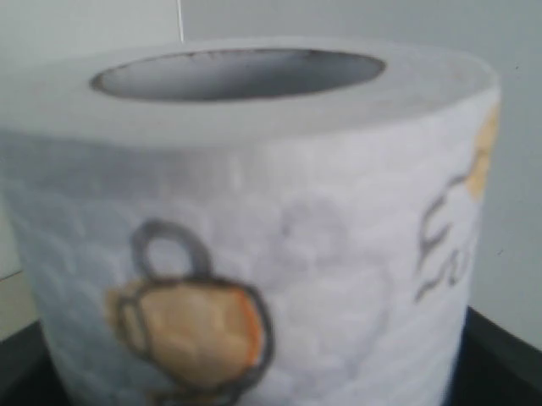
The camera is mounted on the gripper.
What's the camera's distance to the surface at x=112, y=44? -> 53.2 centimeters
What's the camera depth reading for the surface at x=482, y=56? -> 33.8 centimeters
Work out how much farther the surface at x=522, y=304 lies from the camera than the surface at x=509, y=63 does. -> 7.2 centimeters
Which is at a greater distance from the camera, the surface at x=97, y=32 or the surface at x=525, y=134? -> the surface at x=97, y=32
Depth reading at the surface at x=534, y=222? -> 35.9 centimeters
